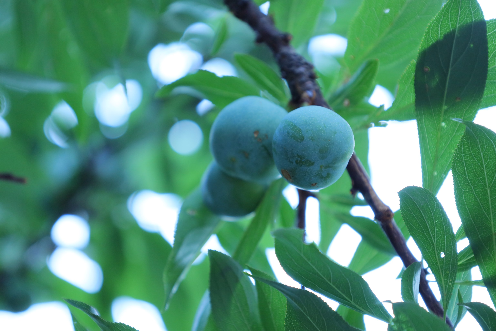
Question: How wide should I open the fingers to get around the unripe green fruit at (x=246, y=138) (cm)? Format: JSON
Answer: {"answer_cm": 3.1}

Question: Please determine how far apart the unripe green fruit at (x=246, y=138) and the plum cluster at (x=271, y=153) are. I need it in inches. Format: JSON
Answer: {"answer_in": 0.4}

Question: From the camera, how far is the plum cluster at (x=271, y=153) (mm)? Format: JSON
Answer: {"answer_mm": 208}

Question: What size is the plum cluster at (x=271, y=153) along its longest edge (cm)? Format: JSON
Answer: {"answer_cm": 5.6}

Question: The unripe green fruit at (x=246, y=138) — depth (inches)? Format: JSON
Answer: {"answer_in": 8.1}

